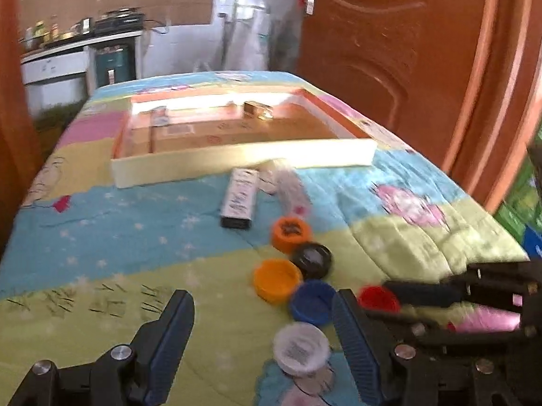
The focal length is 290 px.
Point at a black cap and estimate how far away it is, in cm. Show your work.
Pixel: (311, 259)
Edge pixels: (301, 244), (325, 277)
Span in the image = sqrt((325 - 301)^2 + (277 - 244)^2) = 41 px
Actual span ≈ 3.0 cm
Distance = focal length * actual span / span in the image = 290 * 3.0 / 41 = 21.2 cm
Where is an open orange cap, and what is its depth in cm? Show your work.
Pixel: (276, 280)
Edge pixels: (257, 267), (293, 292)
Span in the image = sqrt((293 - 257)^2 + (292 - 267)^2) = 44 px
Actual span ≈ 3.0 cm
Distance = focal length * actual span / span in the image = 290 * 3.0 / 44 = 19.8 cm
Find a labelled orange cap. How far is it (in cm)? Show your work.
Pixel: (292, 234)
Edge pixels: (272, 244), (306, 222)
Span in the image = sqrt((306 - 272)^2 + (244 - 222)^2) = 40 px
Actual span ≈ 3.2 cm
Distance = focal length * actual span / span in the image = 290 * 3.2 / 40 = 23.2 cm
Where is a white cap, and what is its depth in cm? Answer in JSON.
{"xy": [301, 349], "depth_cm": 15.3}
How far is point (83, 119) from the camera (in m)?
0.405
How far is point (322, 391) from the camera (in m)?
0.138
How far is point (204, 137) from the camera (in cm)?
35.0
